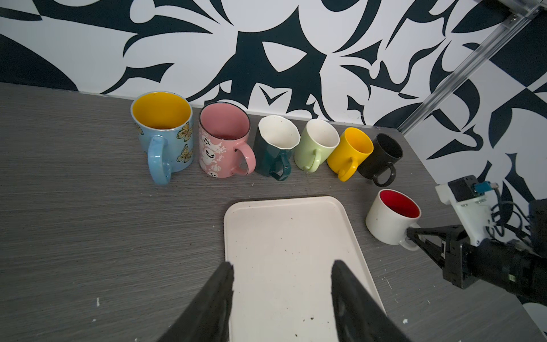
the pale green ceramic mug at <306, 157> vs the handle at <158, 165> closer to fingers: handle
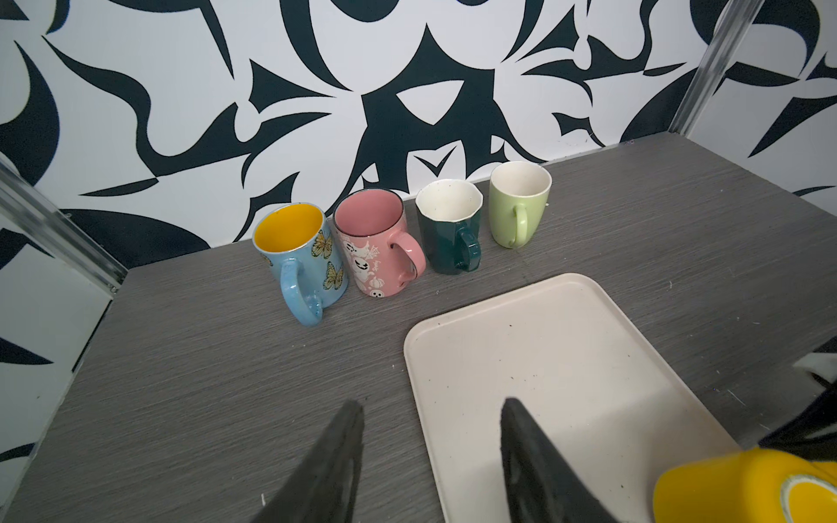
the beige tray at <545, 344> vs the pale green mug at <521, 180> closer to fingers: beige tray
